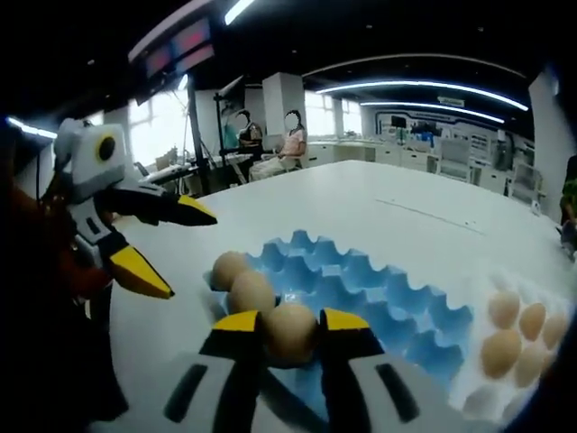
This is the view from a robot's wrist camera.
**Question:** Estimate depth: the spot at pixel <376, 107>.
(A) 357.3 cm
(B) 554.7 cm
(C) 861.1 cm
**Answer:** (B) 554.7 cm

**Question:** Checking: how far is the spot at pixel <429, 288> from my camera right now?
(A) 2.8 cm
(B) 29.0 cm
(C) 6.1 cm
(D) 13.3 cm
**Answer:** (D) 13.3 cm

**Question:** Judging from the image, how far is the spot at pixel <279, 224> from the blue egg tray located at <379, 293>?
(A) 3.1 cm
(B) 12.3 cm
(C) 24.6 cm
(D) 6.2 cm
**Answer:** (C) 24.6 cm

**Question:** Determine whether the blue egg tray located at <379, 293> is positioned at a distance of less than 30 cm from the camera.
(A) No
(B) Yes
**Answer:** (B) Yes

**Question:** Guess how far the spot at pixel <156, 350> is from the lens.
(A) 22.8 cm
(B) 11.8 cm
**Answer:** (B) 11.8 cm

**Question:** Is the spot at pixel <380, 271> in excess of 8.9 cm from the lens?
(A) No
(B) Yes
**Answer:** (B) Yes

